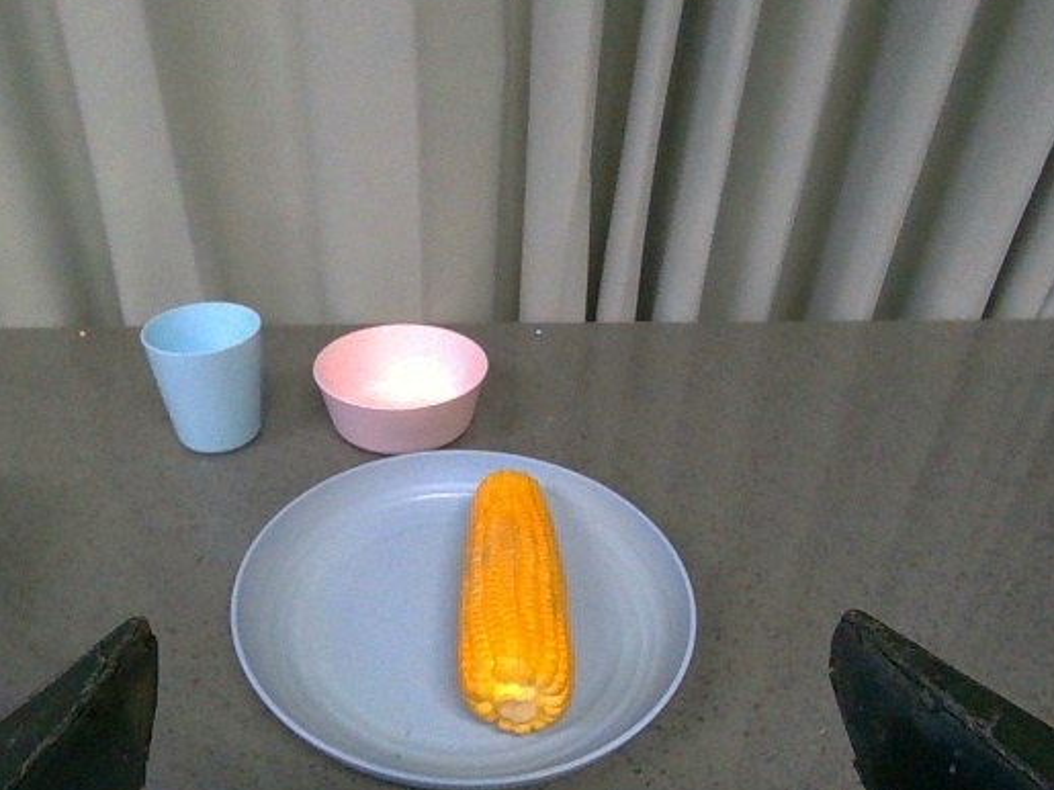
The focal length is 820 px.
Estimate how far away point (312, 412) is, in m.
0.592
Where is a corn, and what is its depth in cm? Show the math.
Position in the image: (514, 598)
Endpoints: (461, 601), (567, 601)
Apparent size = 567 - 461 = 106 px
Real size ~ 4.9 cm
Distance = focal length * real size / apparent size = 820 * 4.9 / 106 = 37.9 cm
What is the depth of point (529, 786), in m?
0.338
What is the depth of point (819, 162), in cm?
66.3
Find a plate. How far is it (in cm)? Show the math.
Position in the image: (350, 617)
Endpoints: (230, 621), (698, 621)
Apparent size = 698 - 230 = 468 px
Real size ~ 21.8 cm
Distance = focal length * real size / apparent size = 820 * 21.8 / 468 = 38.2 cm
